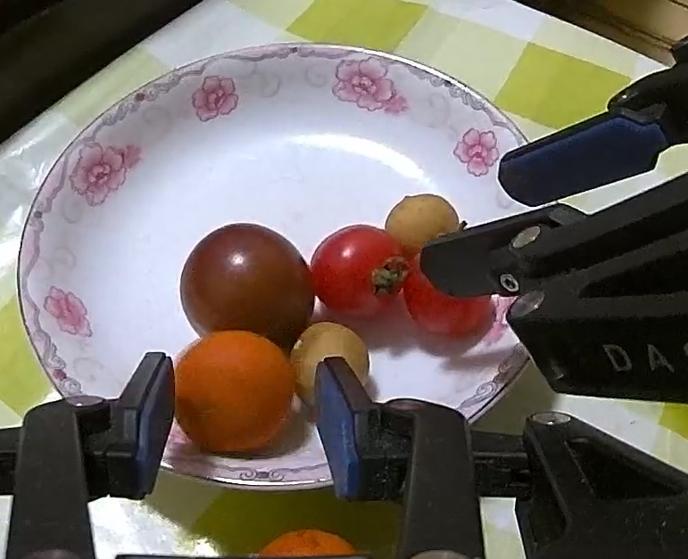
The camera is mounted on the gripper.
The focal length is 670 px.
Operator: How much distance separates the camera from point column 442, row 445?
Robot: 3.8in.
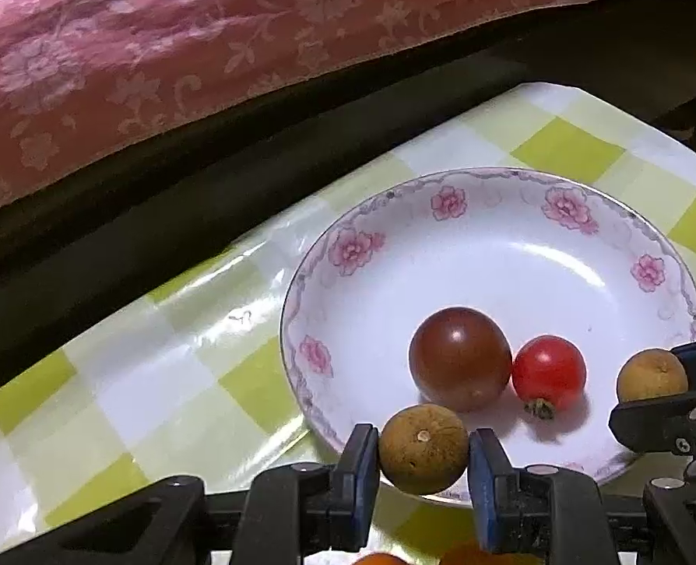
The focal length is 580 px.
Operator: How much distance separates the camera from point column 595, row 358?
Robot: 9.4in.
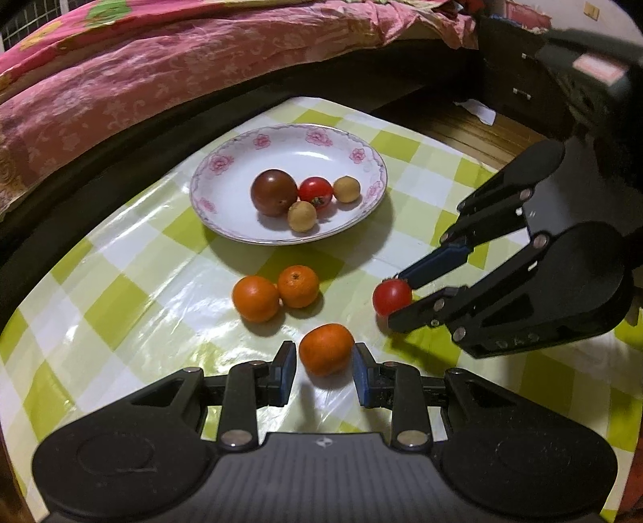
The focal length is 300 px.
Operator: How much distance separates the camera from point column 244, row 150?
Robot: 11.8in.
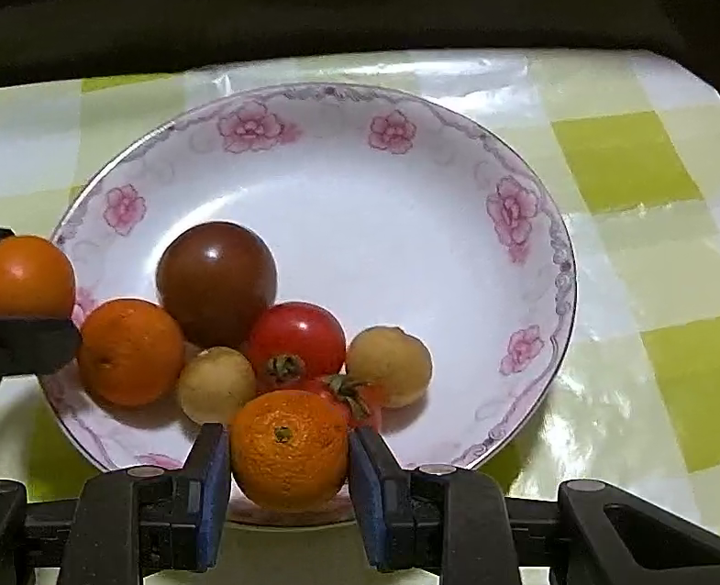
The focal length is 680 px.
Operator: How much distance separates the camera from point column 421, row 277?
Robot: 9.7in.
